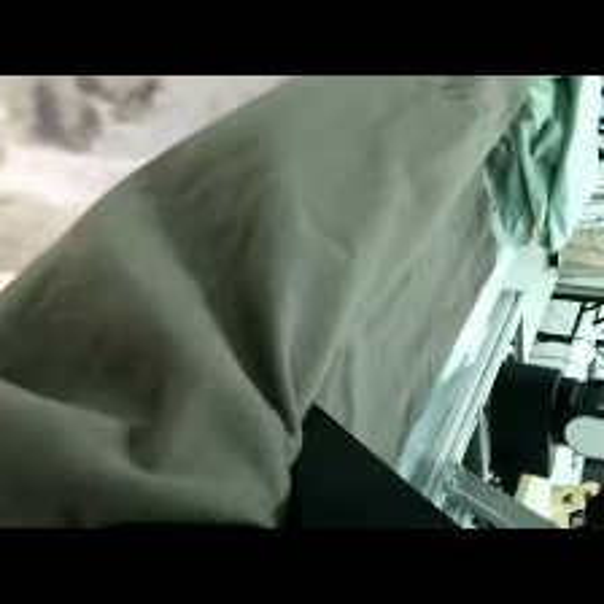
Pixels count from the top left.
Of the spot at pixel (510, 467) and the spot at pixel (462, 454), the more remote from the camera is the spot at pixel (510, 467).
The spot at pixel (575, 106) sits 31.2 in from the camera.
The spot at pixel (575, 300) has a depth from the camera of 126.2 in.
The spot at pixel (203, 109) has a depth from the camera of 11.6 in.
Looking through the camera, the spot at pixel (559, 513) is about 57.0 in away.
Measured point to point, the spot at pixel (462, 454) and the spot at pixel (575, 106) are 17.6 in apart.
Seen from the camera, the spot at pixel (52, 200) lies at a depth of 9.2 in.
